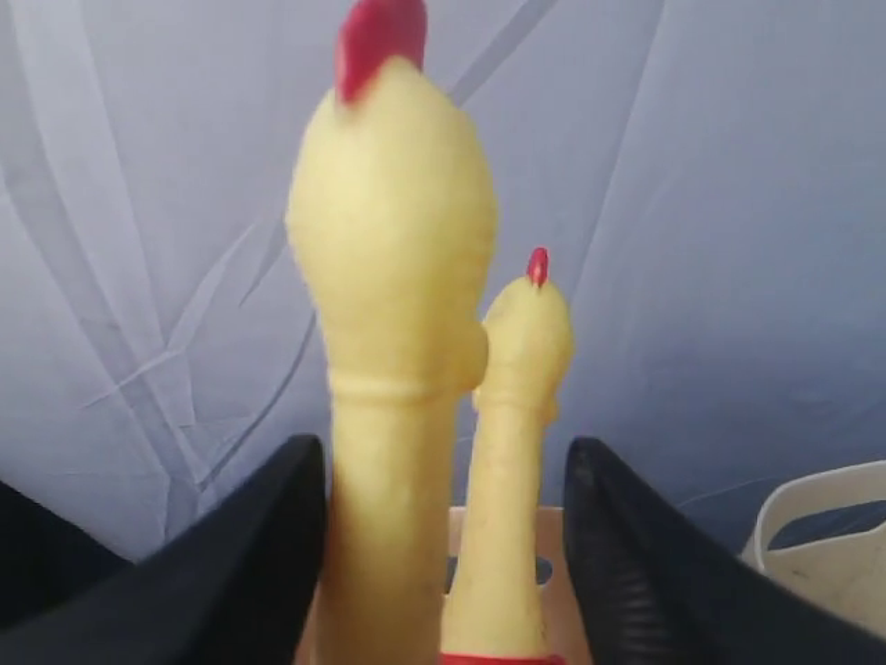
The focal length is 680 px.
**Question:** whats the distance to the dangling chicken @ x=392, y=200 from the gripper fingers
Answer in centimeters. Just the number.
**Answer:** 5

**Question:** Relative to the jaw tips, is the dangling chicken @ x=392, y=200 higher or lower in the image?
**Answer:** higher

